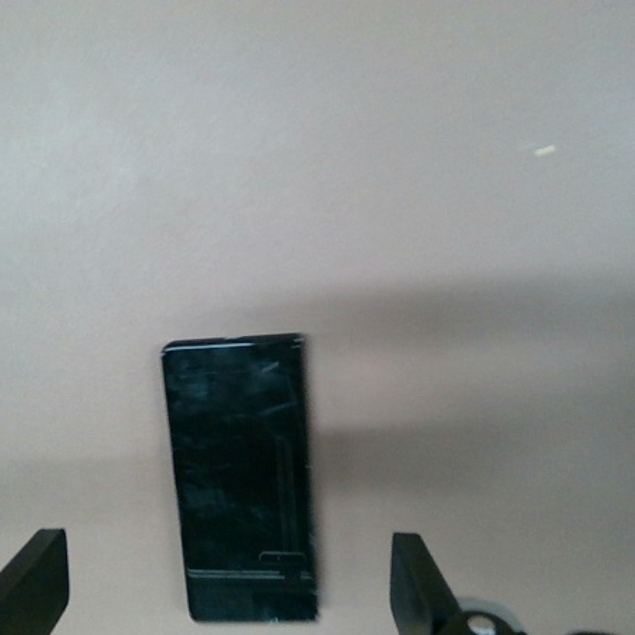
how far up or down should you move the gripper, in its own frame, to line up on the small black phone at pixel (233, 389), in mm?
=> 24 mm up
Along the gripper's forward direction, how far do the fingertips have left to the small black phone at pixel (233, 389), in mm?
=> ~116 mm
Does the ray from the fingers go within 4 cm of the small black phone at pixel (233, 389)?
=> yes
